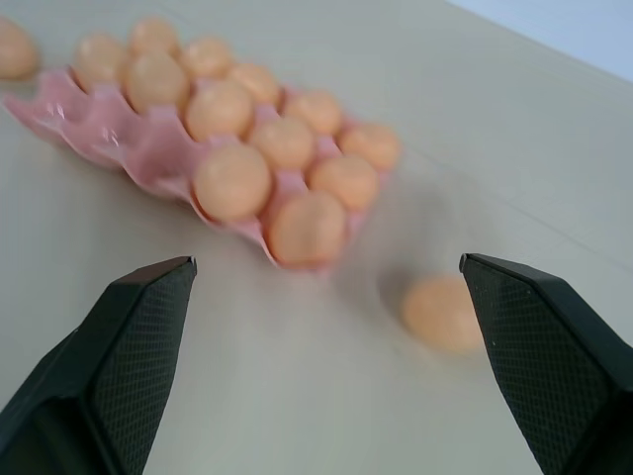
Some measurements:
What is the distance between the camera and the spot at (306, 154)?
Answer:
It's about 24.3 centimeters away.
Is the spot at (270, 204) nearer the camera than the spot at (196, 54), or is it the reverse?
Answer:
The spot at (270, 204), it seems.
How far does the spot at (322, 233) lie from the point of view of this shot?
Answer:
Estimated at 21.3 centimeters.
